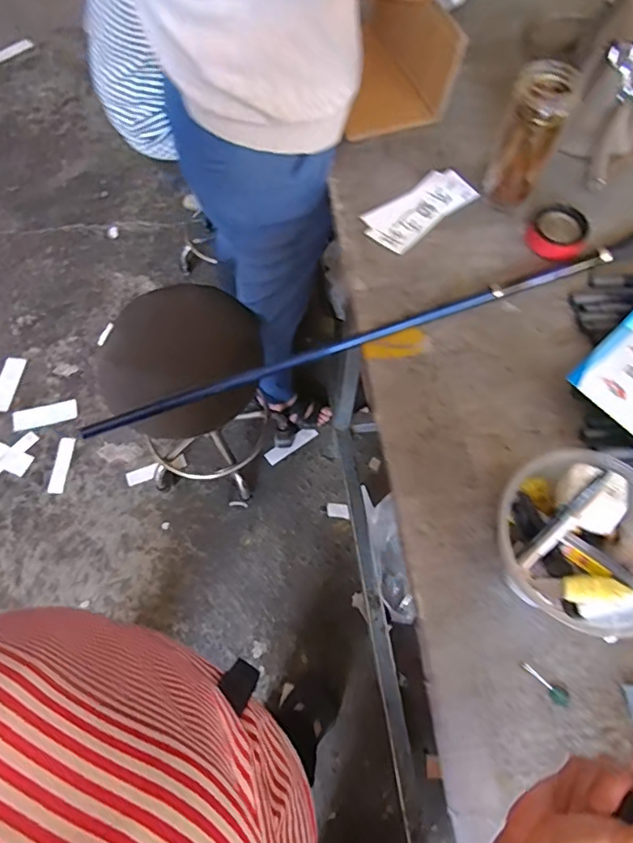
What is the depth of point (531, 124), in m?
0.67
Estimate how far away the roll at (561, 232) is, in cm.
73.1
